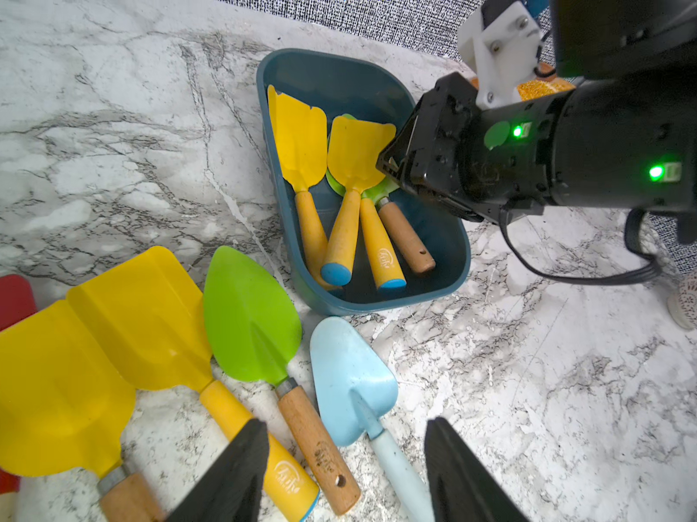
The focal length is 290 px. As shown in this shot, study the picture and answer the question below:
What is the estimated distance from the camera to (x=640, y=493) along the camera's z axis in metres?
0.315

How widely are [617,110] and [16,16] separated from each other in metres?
0.436

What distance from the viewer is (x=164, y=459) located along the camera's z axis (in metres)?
0.186

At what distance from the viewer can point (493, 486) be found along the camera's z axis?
66 millimetres

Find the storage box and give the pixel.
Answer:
(367,307)

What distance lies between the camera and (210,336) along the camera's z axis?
0.681 feet

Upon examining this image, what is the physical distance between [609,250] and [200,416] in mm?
582

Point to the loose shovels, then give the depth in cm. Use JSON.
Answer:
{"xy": [349, 384], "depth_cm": 23.9}

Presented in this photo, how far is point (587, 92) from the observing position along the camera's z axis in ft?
0.407

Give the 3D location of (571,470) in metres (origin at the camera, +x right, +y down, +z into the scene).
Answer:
(0.222, 0.196, 0.294)

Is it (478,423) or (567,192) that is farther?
(478,423)

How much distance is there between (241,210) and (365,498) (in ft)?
0.798

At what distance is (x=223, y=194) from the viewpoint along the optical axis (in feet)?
0.865

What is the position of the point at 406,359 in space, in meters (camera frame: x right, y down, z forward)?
(0.054, 0.086, 0.273)

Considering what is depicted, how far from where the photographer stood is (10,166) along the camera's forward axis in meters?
0.209

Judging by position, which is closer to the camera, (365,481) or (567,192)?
(567,192)

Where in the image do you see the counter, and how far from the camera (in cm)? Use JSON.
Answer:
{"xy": [549, 384], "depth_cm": 32.3}

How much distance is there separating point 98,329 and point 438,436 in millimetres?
208

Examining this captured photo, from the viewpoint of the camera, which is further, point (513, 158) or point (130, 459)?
point (130, 459)

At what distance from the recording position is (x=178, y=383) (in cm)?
19.7
